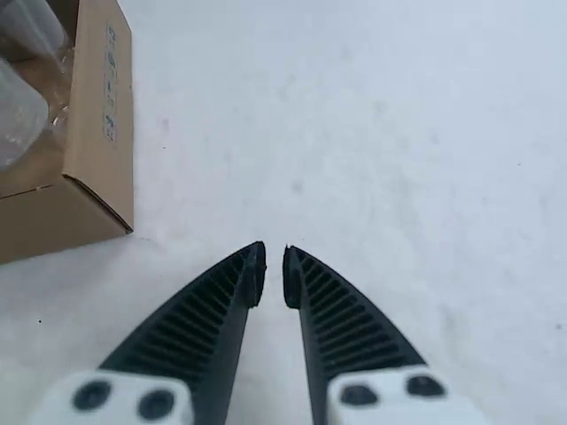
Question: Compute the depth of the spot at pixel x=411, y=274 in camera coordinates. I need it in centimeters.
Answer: 19.3 cm from the camera.

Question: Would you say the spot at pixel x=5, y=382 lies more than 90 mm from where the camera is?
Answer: yep

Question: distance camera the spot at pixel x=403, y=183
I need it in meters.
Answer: The spot at pixel x=403, y=183 sits about 0.217 m away.

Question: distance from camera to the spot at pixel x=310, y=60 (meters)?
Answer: I'd estimate 0.271 m.

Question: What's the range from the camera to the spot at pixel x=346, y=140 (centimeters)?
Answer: Around 23.5 cm.

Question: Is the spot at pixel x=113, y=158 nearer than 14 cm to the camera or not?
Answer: nope

